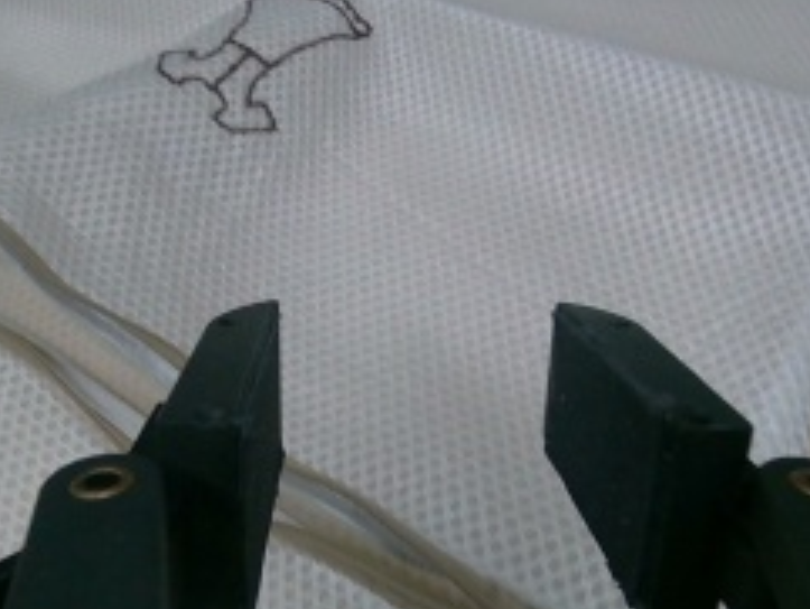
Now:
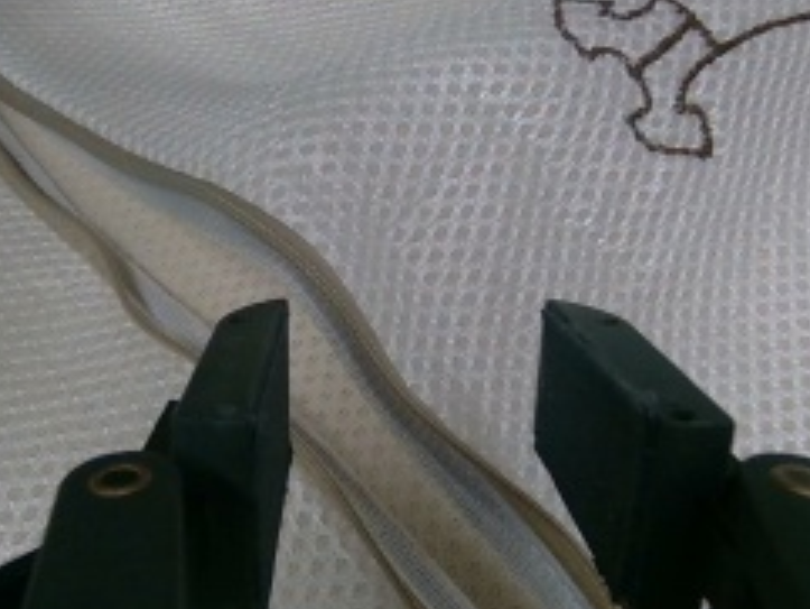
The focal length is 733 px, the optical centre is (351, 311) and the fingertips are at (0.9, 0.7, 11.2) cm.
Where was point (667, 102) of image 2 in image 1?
[237, 102]
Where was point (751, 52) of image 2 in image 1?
[291, 64]
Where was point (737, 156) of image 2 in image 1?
[294, 127]
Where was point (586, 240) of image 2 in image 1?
[193, 191]
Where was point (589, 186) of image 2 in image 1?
[190, 159]
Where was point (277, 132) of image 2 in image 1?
out of view
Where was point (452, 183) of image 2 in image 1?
[92, 169]
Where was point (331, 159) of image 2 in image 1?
[6, 166]
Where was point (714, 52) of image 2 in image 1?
[266, 68]
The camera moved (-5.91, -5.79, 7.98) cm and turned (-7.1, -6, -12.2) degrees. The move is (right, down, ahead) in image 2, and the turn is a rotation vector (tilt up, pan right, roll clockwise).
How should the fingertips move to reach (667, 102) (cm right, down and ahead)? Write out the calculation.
In image 1: (237, 102)
Lens distortion: small
With the camera's turn undone = (237, 102) rotated by (7.1, 6, 12.2) degrees = (369, -10)
Shift in x = 369 − 667 = -298 px
Pixels from centre = 369 − 351 = 18 px
Depth = (focal length × move right − pixels from centre × move ahead) ÷ shift = (733 × (-5.91) − 18 × 7.98) ÷ (-298) = (-4332.03 − 143.64) ÷ (-298) = -4475.67 ÷ (-298) = 15.0 cm
Right of the camera = (x − centre x) × depth ÷ focal length = (667 − 351) × 15.0 ÷ 733 = 6.5 cm
Down from the camera = (y − centre y) × depth ÷ focal length = (102 − 311) × 15.0 ÷ 733 = -4.3 cm
From the fingertips = (right, down, depth) − fingertips = (6.5, -4.3, 15.0) − (0.9, 0.7, 11.2) = (5.6, -5.0, 3.8) cm
Would the fingertips close on that exact spot? no
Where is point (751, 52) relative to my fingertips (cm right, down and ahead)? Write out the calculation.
In image 1: (291, 64)
Lens distortion: small
With the camera's turn undone = (291, 64) rotated by (7.1, 6, 12.2) degrees = (433, -41)
Shift in x = 433 − 751 = -318 px
Pixels from centre = 433 − 351 = 82 px
Depth = (focal length × move right − pixels from centre × move ahead) ÷ shift = (733 × (-5.91) − 82 × 7.98) ÷ (-318) = (-4332.03 − 654.36) ÷ (-318) = -4986.39 ÷ (-318) = 15.7 cm
Right of the camera = (x − centre x) × depth ÷ focal length = (751 − 351) × 15.7 ÷ 733 = 8.6 cm
Down from the camera = (y − centre y) × depth ÷ focal length = (52 − 311) × 15.7 ÷ 733 = -5.5 cm
From the fingertips = (right, down, depth) − fingertips = (8.6, -5.5, 15.7) − (0.9, 0.7, 11.2) = (7.7, -6.2, 4.5) cm
Would the fingertips close on that exact spot? no
